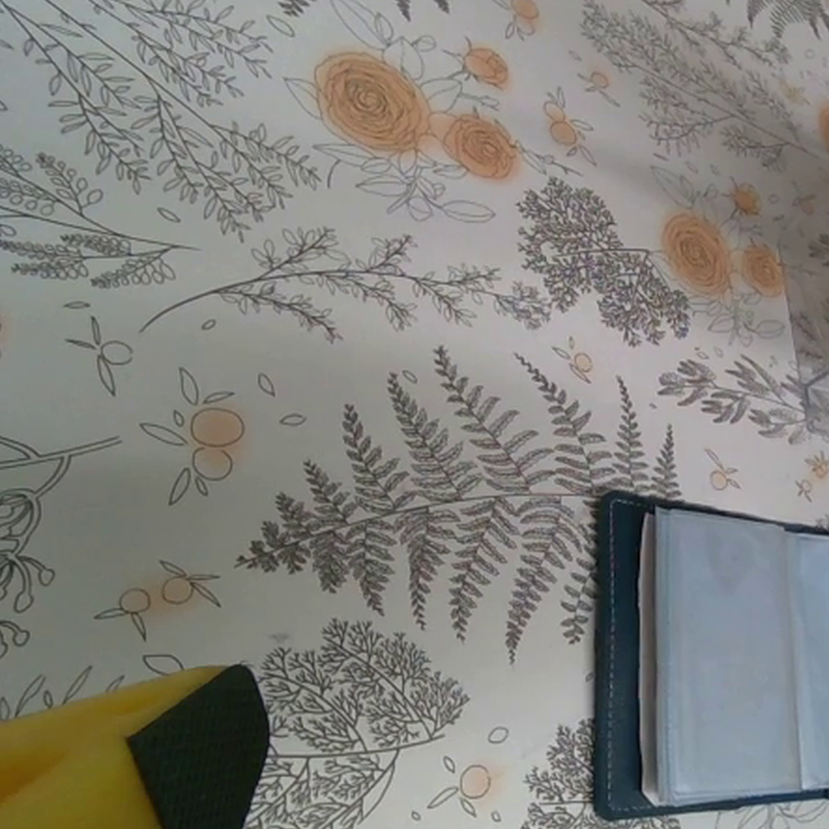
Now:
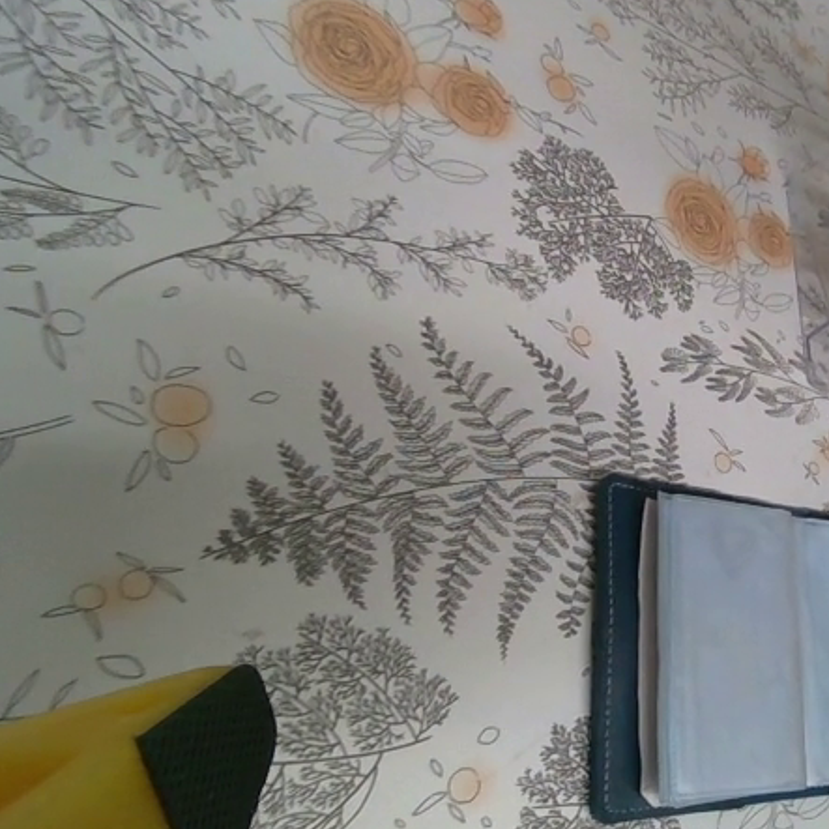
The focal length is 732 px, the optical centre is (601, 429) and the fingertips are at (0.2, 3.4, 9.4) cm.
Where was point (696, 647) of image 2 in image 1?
[693, 655]
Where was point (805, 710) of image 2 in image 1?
[799, 716]
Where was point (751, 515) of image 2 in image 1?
[745, 530]
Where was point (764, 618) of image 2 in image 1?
[758, 628]
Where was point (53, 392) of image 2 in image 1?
[105, 415]
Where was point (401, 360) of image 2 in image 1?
[416, 385]
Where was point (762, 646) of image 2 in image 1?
[757, 655]
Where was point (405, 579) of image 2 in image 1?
[420, 587]
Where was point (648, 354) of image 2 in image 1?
[646, 379]
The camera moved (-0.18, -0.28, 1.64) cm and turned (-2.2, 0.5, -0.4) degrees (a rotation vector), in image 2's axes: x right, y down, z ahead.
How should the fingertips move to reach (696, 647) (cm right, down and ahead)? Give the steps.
Match in image 1: (693, 655)
Lens distortion: small
With the camera's turn undone = (693, 655) rotated by (2.2, -0.5, 0.4) degrees = (684, 625)
Parallax in y = 625 - 647 = -22 px
Pixels from centre = 625 - 429 = 196 px
Depth = (focal length * move down - pixels from centre * move ahead) / parallax = (732 * (-0.28) - 196 * 1.64) / (-22) = (-204.96 - 321.44) / (-22) = -526.4 / (-22) = 23.9 cm
Right of the camera = (x - centre x) * depth / focal length = (696 - 601) * 23.9 / 732 = 3.1 cm
Down from the camera = (y - centre y) * depth / focal length = (647 - 429) * 23.9 / 732 = 7.1 cm
From the fingertips = (right, down, depth) - fingertips = (3.1, 7.1, 23.9) - (0.2, 3.4, 9.4) = (2.9, 3.7, 14.5) cm
Between the fingers? no
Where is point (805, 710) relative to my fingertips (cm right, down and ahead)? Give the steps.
Match in image 1: (799, 716)
Lens distortion: small
With the camera's turn undone = (799, 716) rotated by (2.2, -0.5, 0.4) degrees = (788, 685)
Parallax in y = 685 - 710 = -25 px
Pixels from centre = 685 - 429 = 256 px
Depth = (focal length * move down - pixels from centre * move ahead) / parallax = (732 * (-0.28) - 256 * 1.64) / (-25) = (-204.96 - 419.84) / (-25) = -624.8 / (-25) = 25.0 cm
Right of the camera = (x - centre x) * depth / focal length = (805 - 601) * 25.0 / 732 = 7.0 cm
Down from the camera = (y - centre y) * depth / focal length = (710 - 429) * 25.0 / 732 = 9.6 cm
From the fingertips = (right, down, depth) - fingertips = (7.0, 9.6, 25.0) - (0.2, 3.4, 9.4) = (6.8, 6.2, 15.6) cm
Between the fingers? no
